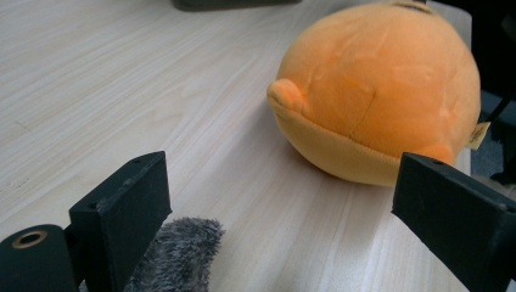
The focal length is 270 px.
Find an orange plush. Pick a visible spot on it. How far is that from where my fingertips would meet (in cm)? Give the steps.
Where the fingertips would meet: at (280, 163), depth: about 11.4 cm
Orange plush: at (373, 93), depth: about 13.5 cm
Ahead = object depth - fingertip depth = 13.5 - 11.4 = 2.1 cm
Right of the fingertips: about 4.9 cm
Down from the fingertips: about -3.5 cm
Total distance = sqrt(ahead^2 + right^2 + down^2) = sqrt(2.1^2 + 4.9^2 + (-3.5)^2) = 6.4 cm
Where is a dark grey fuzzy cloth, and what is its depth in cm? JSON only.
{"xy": [173, 269], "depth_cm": 11.7}
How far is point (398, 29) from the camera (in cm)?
14.2
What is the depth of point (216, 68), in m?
0.273
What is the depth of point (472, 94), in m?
0.149
